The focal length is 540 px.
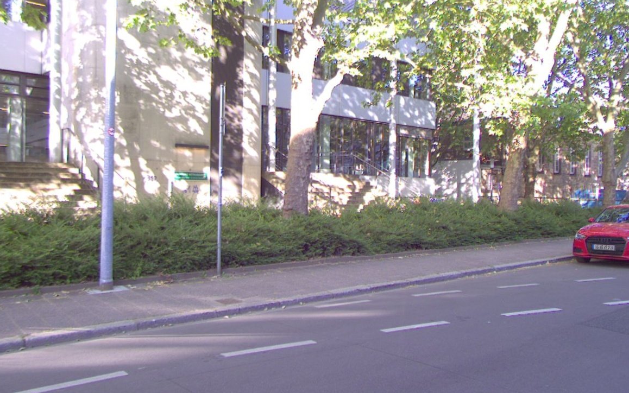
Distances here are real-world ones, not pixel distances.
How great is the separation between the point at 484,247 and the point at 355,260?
16.3ft

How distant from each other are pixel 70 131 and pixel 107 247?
32.6 ft

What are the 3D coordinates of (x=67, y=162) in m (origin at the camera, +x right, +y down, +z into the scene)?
(-7.47, -1.00, 15.98)

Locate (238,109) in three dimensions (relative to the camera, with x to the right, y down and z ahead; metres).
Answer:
(-2.73, -2.98, 19.13)

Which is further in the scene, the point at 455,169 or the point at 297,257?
the point at 455,169

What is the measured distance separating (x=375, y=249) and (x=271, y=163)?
9.97 metres

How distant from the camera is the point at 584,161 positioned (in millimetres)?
56504

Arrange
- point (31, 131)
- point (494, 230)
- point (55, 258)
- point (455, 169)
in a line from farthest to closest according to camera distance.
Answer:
point (455, 169) > point (31, 131) > point (494, 230) > point (55, 258)

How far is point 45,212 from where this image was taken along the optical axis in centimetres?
911

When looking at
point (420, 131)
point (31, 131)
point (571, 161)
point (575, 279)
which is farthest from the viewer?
point (571, 161)

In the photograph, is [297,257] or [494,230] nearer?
[297,257]

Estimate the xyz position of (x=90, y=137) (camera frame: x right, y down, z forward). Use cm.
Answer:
(-686, -174, 1624)

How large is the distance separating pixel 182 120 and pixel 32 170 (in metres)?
4.82

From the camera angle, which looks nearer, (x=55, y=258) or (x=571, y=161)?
(x=55, y=258)

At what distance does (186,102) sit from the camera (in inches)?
699

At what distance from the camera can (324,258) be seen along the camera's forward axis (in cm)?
1102

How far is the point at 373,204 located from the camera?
583 inches

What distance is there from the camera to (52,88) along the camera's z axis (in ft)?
51.9

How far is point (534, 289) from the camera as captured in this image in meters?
9.11

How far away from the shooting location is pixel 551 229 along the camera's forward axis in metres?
18.0

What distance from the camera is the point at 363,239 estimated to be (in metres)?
12.1

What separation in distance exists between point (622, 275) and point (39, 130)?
2027cm

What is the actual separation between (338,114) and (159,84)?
13.9 m
